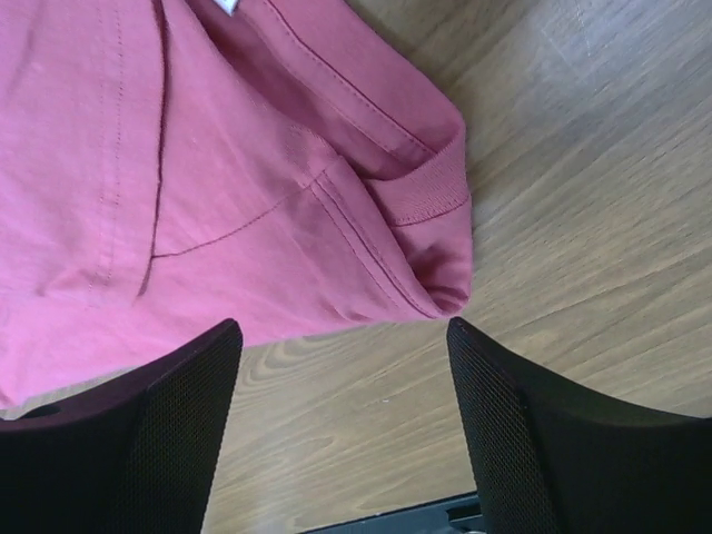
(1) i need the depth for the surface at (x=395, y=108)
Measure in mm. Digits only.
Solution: 145
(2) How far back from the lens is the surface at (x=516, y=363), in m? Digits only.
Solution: 0.102
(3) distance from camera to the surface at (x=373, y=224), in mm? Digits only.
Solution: 165
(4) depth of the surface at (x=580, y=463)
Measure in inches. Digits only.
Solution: 2.4
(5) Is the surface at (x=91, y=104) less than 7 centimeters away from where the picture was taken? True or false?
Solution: False
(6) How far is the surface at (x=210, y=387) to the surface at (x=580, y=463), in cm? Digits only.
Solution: 9.3
